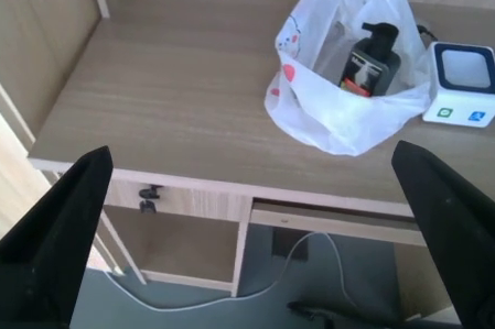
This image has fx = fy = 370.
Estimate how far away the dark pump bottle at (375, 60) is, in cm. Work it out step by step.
Physical size ~ 6.4 cm
Edges: (351, 49), (397, 70)
Size in the image = sqrt((397 - 351)**2 + (70 - 49)**2) = 51 px
Distance = focal length * physical size / size in the image = 370 * 6.4 / 51 = 46.4 cm
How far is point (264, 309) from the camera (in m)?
1.080
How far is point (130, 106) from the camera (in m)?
0.560
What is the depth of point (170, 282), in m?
1.114
